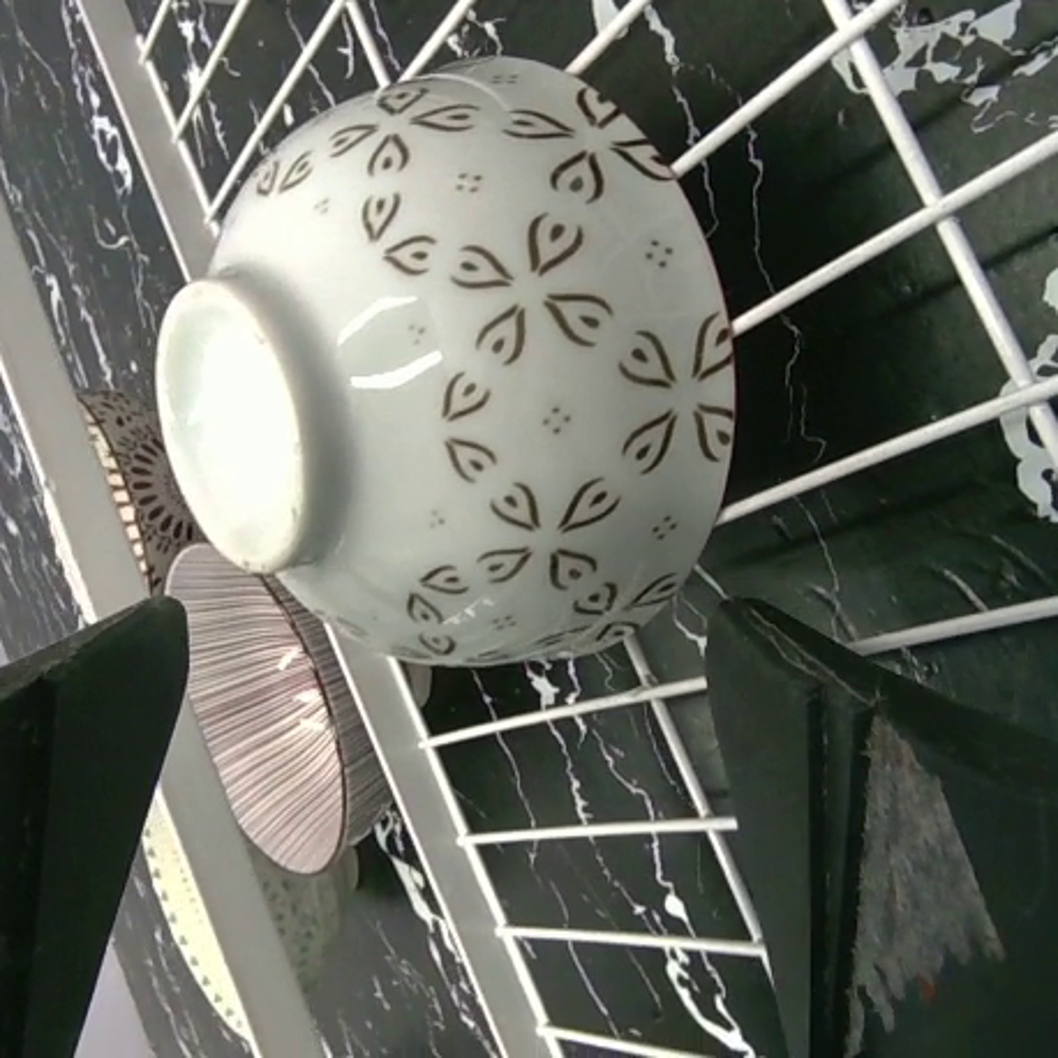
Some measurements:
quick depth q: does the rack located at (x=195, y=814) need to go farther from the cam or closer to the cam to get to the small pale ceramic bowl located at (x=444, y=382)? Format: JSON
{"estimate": "closer"}
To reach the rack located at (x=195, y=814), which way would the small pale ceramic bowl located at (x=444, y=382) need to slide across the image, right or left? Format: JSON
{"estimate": "left"}
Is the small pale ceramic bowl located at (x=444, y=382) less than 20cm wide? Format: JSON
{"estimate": true}
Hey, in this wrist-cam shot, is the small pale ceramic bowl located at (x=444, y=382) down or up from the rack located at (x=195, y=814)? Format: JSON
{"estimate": "up"}
